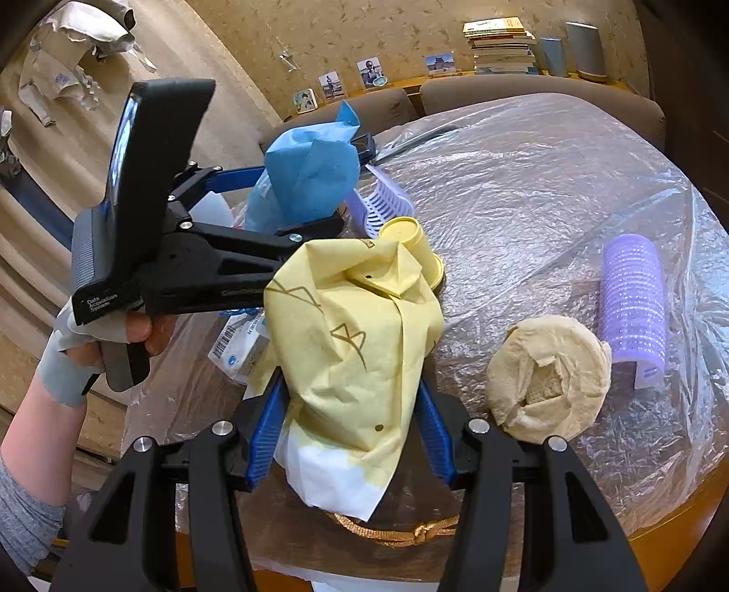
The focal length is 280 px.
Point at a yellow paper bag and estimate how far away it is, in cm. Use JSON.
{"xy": [360, 346], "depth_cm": 9.3}
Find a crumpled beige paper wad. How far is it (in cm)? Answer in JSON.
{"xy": [549, 378], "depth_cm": 8.4}
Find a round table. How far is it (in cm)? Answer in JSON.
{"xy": [547, 182], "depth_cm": 16.2}
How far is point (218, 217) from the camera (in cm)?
33.5
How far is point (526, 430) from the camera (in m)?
0.088
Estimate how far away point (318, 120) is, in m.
1.065
